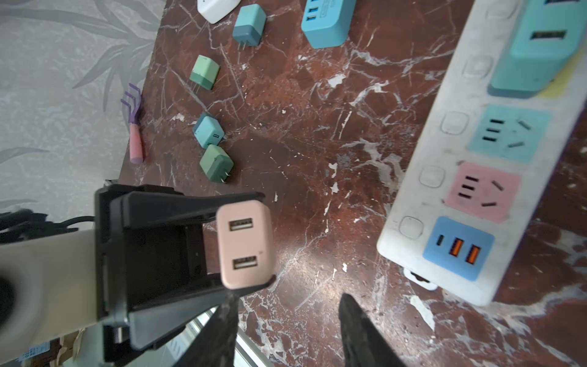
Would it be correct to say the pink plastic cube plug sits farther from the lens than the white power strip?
no
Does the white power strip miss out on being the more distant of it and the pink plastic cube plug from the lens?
no
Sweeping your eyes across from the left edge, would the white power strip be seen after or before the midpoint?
after
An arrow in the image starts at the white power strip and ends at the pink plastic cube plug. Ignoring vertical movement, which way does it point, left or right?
left
